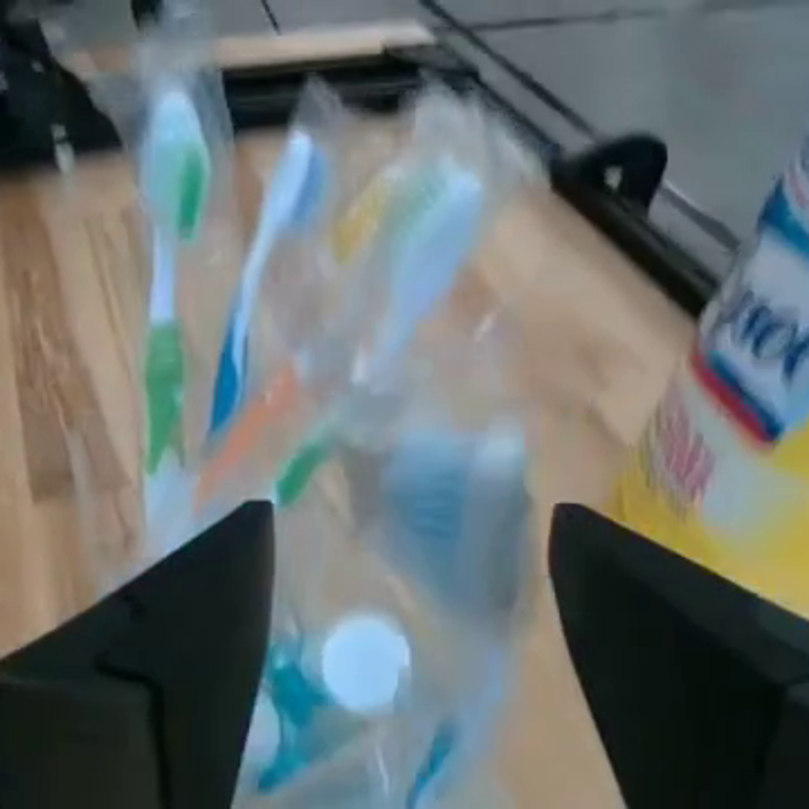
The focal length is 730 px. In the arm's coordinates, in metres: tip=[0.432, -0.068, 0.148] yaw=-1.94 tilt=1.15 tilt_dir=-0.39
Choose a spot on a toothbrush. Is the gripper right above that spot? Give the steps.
Toothbrush: pixel (295, 183)
Going straight down, the gripper lands at: (370, 747)
Offset right in the picture ≈ -0.025 m
Offset up in the picture ≈ 0.148 m
Picture right, in the arm's axes = (cos(yaw), sin(yaw)) = (cos(-1.94), sin(-1.94)) = (-0.361, -0.933)
Picture up, in the arm's axes = (-sin(yaw), cos(yaw)) = (0.933, -0.361)
Move = offset right * picture right + offset up * picture up = -0.025 * (-0.361, -0.933) + 0.148 * (0.933, -0.361) = (0.147, -0.030) m
Target = tip + move = (0.432, -0.068) + (0.147, -0.030) = (0.579, -0.098) m
Distance to move = sqrt(0.147^2 + (-0.030)^2) = 0.150 m
Lined up (within 0.02 m)? 0.150 >= 0.02, so no
